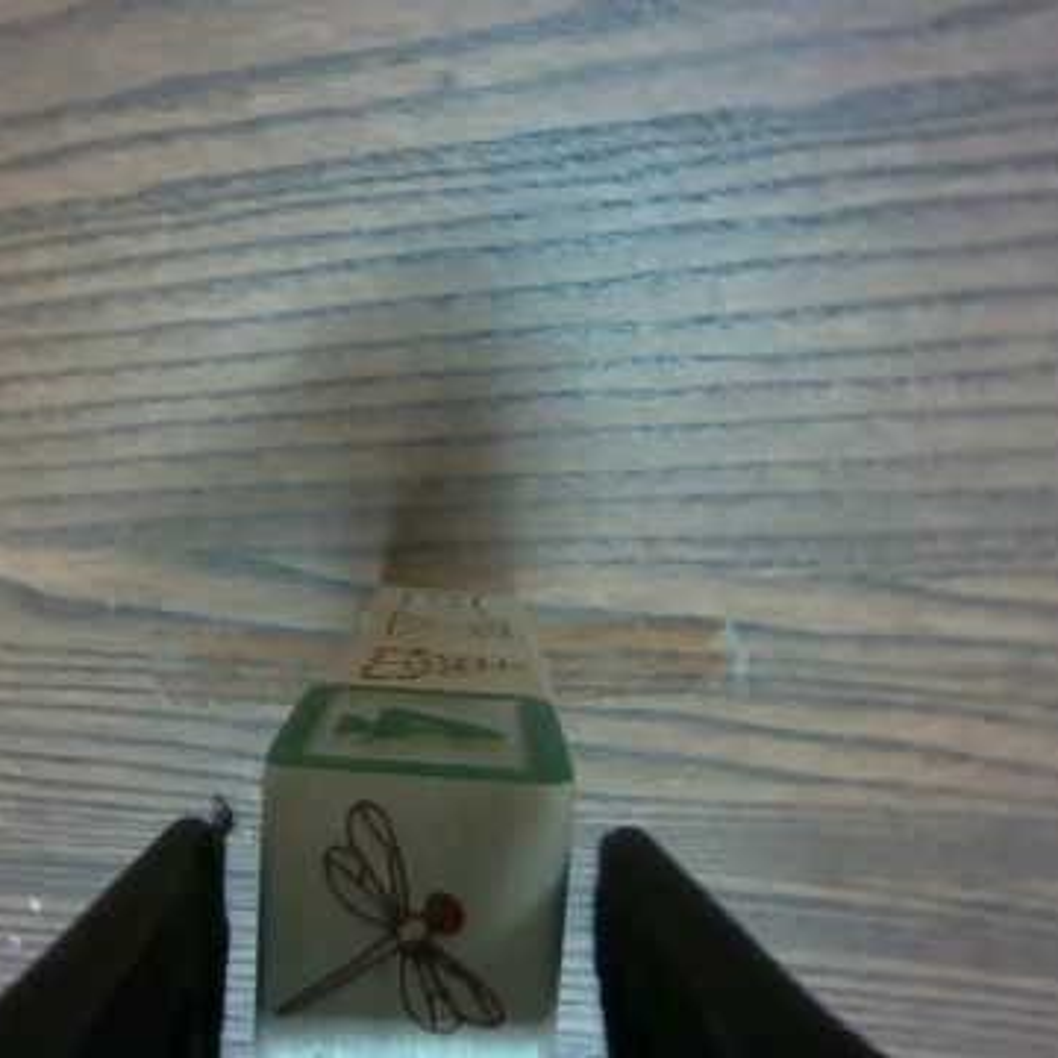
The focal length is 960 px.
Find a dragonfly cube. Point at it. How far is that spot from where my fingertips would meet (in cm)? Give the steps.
Where the fingertips would meet: pixel (433, 876), depth: about 9.5 cm
Dragonfly cube: pixel (421, 774), depth: about 8.7 cm
Forward = object depth - fingertip depth = 8.7 - 9.5 = -0.8 cm
Right of the fingertips: about -0.1 cm
Down from the fingertips: about -1.2 cm
Distance = sqrt(forward^2 + right^2 + down^2) = sqrt((-0.8)^2 + (-0.1)^2 + (-1.2)^2) = 1.4 cm
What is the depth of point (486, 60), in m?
0.20
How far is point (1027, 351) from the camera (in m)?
0.20
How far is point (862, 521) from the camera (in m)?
0.20
